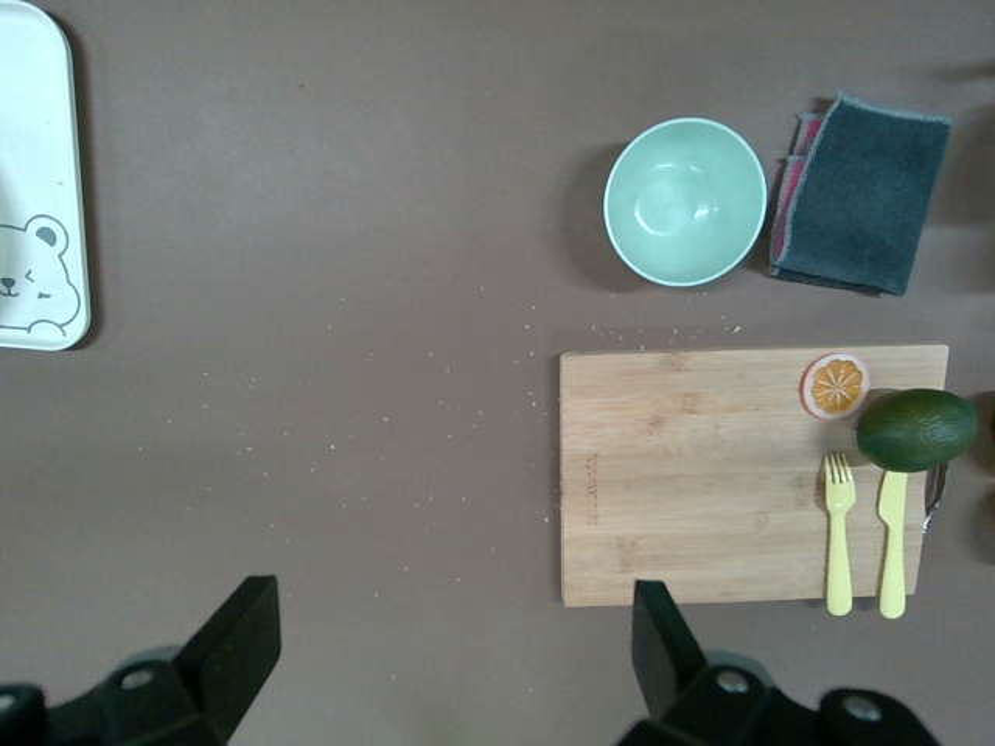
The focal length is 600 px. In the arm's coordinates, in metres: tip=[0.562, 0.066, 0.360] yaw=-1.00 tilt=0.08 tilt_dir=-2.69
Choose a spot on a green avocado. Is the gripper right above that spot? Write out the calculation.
Green avocado: pixel (916, 429)
Going straight down, the gripper lands at: (488, 364)
Gap right in the picture ≈ 0.328 m
Gap up in the picture ≈ -0.042 m
Picture right, in the arm's axes = (cos(yaw), sin(yaw)) = (cos(-1.00), sin(-1.00)) = (0.540, -0.841)
Picture up, in the arm's axes = (-sin(yaw), cos(yaw)) = (0.841, 0.540)
Move = gap right × picture right + gap up × picture up = 0.328 × (0.540, -0.841) + (-0.042) × (0.841, 0.540) = (0.142, -0.299) m
Goal = tip + move = (0.562, 0.066) + (0.142, -0.299) = (0.704, -0.233) m
Length of the move = √(0.142² + (-0.299)²) = 0.331 m
Lined up (within 0.02 m)? 0.331 ≥ 0.02, so no
